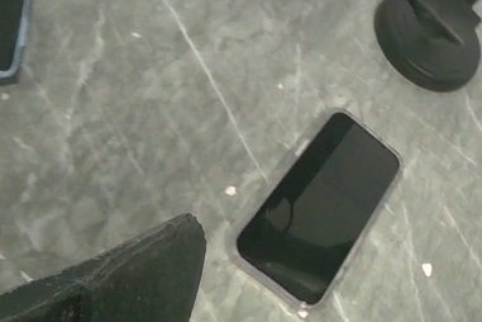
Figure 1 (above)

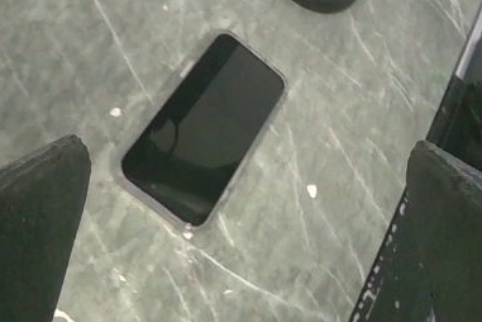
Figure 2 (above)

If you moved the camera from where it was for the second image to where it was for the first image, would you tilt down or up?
up

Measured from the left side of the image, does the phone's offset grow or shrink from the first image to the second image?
shrink

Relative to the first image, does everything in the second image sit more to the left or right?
left

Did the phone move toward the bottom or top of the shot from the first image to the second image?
top

